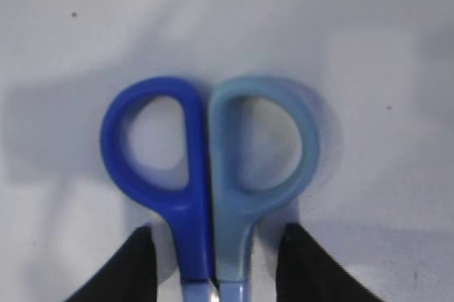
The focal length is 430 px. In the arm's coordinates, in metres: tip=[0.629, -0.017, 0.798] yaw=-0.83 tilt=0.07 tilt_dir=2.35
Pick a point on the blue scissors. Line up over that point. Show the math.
Blue scissors: at (211, 216)
Where the gripper would land: (214, 238)
Error right in the image ≈ -0.001 m
Error up in the image ≈ 0.011 m
Image right, in the arm's axes = (cos(yaw), sin(yaw)) = (cos(-0.83), sin(-0.83)) = (0.675, -0.738)
Image up, in the arm's axes = (-sin(yaw), cos(yaw)) = (0.738, 0.675)
Move = error right · image right + error up · image up = -0.001 · (0.675, -0.738) + 0.011 · (0.738, 0.675) = (0.007, 0.008) m
Target = tip + move = (0.629, -0.017) + (0.007, 0.008) = (0.636, -0.009) m
Distance to move = √(0.007² + 0.008²) = 0.011 m
Lined up already (within 0.02 m)? 0.011 < 0.02, so yes
